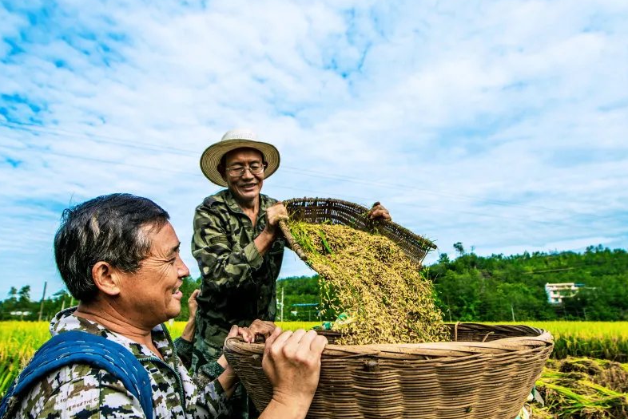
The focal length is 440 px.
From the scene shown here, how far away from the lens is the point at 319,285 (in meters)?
2.07

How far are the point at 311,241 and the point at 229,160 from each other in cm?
92

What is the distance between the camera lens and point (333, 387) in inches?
43.6

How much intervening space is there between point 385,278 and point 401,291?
0.34ft

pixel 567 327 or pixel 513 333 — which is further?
pixel 567 327

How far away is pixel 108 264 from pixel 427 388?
93 centimetres

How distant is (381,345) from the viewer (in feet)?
3.47

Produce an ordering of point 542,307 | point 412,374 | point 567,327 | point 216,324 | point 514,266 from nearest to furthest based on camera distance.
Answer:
point 412,374
point 216,324
point 567,327
point 542,307
point 514,266

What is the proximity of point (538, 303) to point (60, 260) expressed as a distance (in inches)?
873

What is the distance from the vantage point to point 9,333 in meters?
6.11

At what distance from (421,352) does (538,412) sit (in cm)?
363

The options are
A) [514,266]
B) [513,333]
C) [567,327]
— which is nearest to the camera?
[513,333]

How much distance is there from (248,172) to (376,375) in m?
1.93

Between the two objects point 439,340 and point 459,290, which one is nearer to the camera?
point 439,340

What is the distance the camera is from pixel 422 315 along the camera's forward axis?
7.23ft

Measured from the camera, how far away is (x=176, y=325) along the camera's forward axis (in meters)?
15.5

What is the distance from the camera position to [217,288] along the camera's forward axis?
7.65 ft

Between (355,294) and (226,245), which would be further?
(226,245)

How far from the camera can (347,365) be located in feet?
3.51

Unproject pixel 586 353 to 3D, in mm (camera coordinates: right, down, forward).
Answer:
(7135, 3800, 11365)

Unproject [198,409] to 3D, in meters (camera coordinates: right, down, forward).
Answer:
(-0.42, 0.73, 1.58)

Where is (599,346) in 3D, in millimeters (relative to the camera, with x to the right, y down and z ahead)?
(7485, 3619, 11397)

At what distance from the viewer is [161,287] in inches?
52.1
